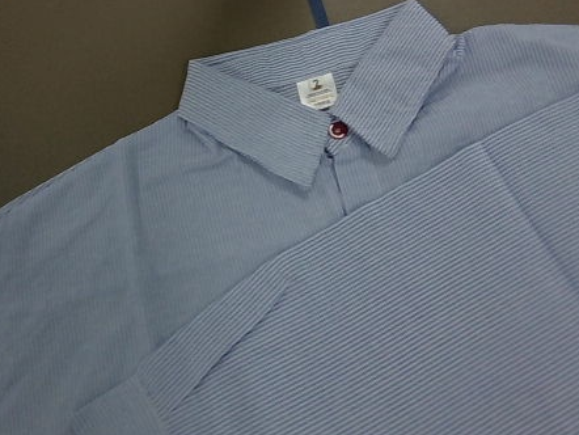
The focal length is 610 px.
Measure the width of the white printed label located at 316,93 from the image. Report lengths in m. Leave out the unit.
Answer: 0.025
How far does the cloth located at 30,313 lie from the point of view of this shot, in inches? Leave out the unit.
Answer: 14.8
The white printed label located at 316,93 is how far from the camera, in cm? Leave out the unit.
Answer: 41.9
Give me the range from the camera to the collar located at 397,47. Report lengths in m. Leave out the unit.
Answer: 0.422
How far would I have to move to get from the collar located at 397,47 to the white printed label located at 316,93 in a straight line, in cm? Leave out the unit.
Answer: 6.5
